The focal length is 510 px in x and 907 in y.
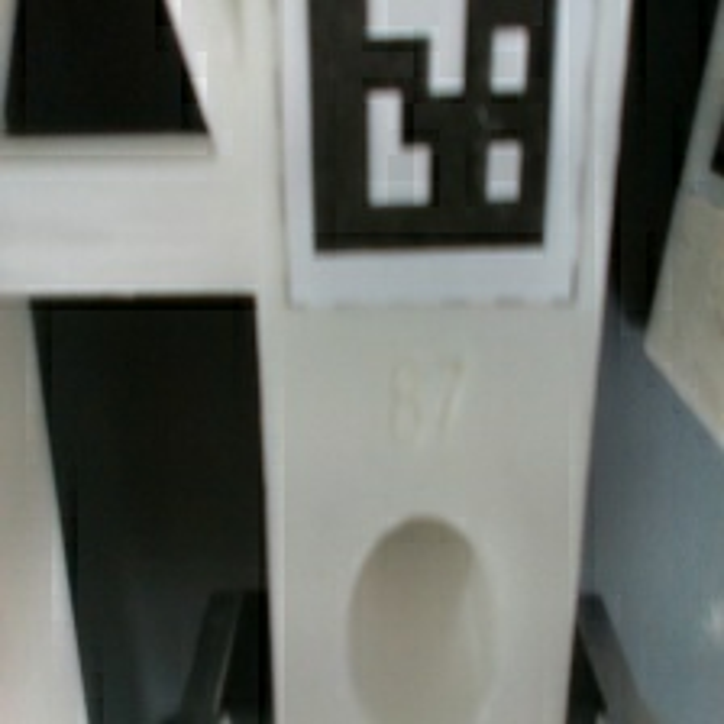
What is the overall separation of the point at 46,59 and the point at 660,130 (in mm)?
108

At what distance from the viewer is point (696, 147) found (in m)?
0.088

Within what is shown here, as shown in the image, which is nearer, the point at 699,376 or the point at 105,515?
the point at 699,376

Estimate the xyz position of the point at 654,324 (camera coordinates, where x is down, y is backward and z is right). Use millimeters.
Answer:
(-3, -95, 53)

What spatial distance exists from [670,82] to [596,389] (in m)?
0.034

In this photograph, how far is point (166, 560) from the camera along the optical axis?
11.3 cm

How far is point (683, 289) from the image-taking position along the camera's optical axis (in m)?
0.089

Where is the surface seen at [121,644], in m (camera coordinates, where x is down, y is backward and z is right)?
(0.037, -0.117, -0.056)

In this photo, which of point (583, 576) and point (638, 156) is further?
point (583, 576)

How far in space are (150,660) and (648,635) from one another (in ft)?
0.370

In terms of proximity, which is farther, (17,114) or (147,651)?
(147,651)

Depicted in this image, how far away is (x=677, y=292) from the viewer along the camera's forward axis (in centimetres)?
9.0

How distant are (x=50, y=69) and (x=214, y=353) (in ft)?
0.132

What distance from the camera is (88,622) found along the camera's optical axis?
0.116 metres

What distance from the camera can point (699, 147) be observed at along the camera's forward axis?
0.286ft

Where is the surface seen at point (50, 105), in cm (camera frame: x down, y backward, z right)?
(-2.5, -9.2, -5.7)

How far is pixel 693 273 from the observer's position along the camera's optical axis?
0.087 m

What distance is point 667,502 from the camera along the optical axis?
0.106 meters

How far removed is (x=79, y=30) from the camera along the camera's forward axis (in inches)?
3.53

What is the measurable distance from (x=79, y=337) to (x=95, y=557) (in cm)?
2.9
